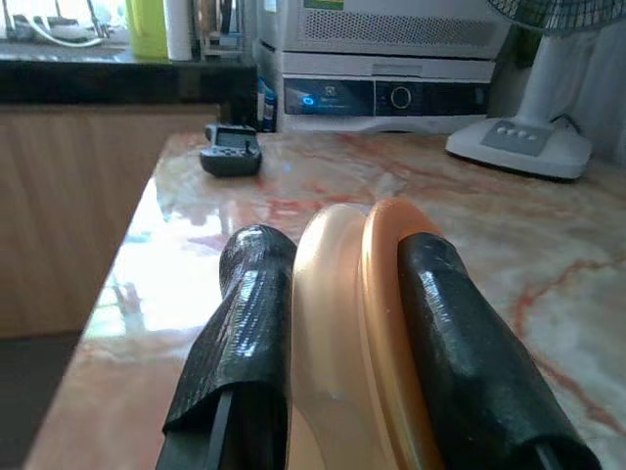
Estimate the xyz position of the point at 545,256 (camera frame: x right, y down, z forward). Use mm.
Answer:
(249, 23, 426)

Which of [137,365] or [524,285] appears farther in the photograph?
[524,285]

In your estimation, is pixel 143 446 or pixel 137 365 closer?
pixel 143 446

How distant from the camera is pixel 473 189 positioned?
1.948 feet

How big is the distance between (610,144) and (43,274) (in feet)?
4.425

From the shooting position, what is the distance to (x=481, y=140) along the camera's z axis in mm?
691

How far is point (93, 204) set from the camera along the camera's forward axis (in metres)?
0.976

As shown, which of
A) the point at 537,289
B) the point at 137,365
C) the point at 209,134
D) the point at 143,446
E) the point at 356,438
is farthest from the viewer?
the point at 209,134

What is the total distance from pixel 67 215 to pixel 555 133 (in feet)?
3.563

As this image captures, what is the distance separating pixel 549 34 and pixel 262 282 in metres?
0.747

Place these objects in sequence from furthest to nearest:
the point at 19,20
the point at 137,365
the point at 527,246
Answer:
1. the point at 19,20
2. the point at 527,246
3. the point at 137,365

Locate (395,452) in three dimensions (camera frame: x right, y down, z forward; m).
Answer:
(0.013, 0.034, 0.062)

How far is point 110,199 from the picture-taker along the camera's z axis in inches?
38.58

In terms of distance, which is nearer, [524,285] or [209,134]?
[524,285]

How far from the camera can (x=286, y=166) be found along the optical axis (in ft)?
2.054

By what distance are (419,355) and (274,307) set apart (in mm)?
26

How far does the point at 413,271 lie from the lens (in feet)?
0.259

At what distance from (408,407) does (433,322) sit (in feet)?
0.047

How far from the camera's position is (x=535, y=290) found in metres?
0.369

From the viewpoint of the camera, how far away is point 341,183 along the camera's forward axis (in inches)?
22.88

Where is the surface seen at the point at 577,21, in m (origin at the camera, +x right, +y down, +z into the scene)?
(0.411, -0.334, 0.615)

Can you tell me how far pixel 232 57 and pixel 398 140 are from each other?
482 mm

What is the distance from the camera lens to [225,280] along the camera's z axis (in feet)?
0.294
